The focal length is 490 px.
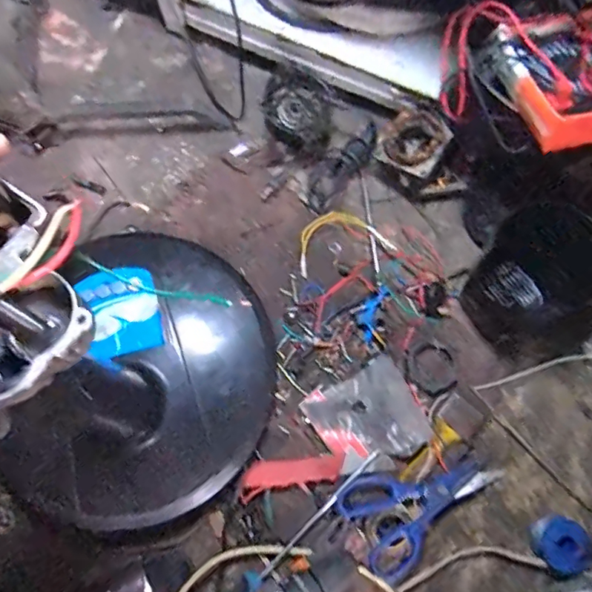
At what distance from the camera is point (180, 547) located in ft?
1.815

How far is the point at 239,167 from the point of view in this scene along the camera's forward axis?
2.046ft

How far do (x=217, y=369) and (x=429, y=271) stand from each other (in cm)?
28.8

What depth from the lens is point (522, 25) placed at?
17.94 inches

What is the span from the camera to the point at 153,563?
550 mm

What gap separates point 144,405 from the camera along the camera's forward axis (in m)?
0.536

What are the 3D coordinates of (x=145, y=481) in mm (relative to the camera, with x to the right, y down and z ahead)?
(-161, 198, 519)

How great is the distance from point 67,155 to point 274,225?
0.295 metres

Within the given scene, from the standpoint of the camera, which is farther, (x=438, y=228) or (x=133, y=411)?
(x=438, y=228)

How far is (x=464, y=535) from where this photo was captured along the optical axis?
1.806 ft

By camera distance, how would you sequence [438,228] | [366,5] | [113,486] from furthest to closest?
[438,228], [366,5], [113,486]

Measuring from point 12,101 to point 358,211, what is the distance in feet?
1.395

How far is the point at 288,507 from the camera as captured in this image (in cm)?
55.8

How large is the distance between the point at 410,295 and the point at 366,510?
252mm

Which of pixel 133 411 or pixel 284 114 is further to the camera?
pixel 284 114

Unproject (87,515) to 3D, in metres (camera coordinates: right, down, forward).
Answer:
(-0.216, 0.227, 0.503)

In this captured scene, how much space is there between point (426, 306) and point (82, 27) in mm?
610

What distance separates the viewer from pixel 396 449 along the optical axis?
55.0cm

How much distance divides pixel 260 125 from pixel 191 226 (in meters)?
0.164

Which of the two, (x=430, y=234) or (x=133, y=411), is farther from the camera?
(x=430, y=234)

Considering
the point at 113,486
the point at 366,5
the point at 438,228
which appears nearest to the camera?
the point at 113,486

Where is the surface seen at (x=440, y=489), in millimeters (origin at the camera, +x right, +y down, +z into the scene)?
(162, 218, 547)

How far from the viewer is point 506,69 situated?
451 millimetres
